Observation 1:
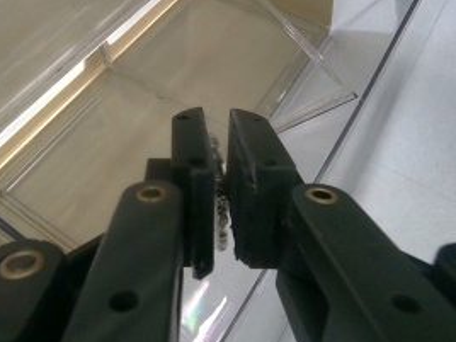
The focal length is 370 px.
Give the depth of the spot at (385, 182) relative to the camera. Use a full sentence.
The distance from the camera to the spot at (385, 182) is 236 mm.
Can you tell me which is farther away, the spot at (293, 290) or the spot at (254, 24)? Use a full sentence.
Comparing how far the spot at (293, 290) and the spot at (254, 24) are from the camera, the farther is the spot at (254, 24).
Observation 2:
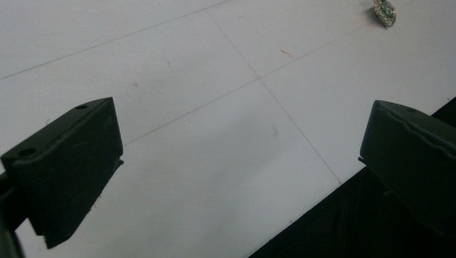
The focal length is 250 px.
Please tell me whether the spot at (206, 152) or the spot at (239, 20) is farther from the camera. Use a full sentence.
Between the spot at (206, 152) and the spot at (239, 20), the object deeper in the scene is the spot at (239, 20).
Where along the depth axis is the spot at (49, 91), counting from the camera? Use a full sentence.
Along the camera's viewing axis, the spot at (49, 91) is 179 mm out.
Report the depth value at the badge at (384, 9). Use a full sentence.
The badge at (384, 9) has a depth from the camera of 260 mm.
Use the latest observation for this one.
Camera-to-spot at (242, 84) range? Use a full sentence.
From the lens, the spot at (242, 84) is about 208 mm away.
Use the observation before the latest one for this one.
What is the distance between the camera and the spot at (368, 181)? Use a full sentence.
The estimated depth of the spot at (368, 181) from the camera is 235 mm.
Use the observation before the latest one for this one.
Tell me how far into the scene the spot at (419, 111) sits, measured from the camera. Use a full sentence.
Seen from the camera, the spot at (419, 111) lies at a depth of 266 mm.
